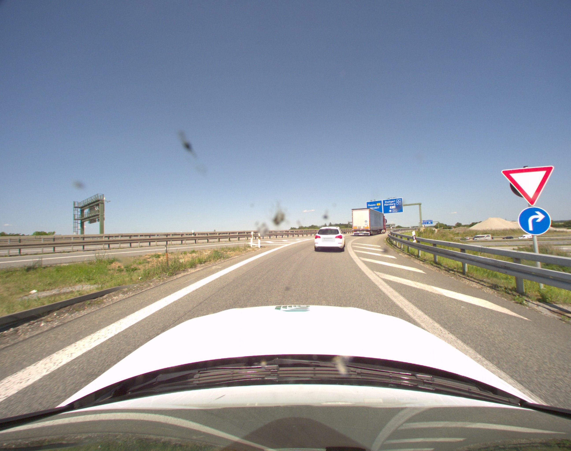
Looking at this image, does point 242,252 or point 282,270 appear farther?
point 242,252

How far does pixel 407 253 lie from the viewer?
39.1 ft

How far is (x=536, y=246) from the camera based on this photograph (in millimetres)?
47718

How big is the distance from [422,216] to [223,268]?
61451 mm

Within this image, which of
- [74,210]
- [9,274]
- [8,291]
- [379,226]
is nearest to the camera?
[8,291]

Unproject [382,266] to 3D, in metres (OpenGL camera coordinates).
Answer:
(3.52, -1.58, -8.04)

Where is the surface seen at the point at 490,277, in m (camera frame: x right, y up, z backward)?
(6.10, -1.58, -6.47)

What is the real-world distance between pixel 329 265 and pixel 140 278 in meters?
6.27

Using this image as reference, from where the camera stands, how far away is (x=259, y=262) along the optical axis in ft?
28.9

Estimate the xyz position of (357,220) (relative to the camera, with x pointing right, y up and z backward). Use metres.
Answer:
(9.86, 0.53, -31.11)

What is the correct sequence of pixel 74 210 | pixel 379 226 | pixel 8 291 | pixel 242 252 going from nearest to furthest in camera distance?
1. pixel 8 291
2. pixel 242 252
3. pixel 379 226
4. pixel 74 210

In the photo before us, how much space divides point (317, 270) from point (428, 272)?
3682 millimetres

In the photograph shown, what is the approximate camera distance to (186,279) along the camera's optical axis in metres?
5.96

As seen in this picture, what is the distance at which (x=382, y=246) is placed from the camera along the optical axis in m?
15.9

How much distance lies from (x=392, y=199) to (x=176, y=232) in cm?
5734

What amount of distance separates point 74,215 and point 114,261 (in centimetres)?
6057

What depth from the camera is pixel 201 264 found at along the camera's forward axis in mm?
8763

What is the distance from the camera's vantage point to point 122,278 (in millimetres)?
6032

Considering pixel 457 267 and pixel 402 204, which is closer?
pixel 457 267

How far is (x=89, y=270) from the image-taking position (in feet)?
23.0

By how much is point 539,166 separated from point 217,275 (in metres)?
9.43

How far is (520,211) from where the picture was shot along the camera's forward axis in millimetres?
5743
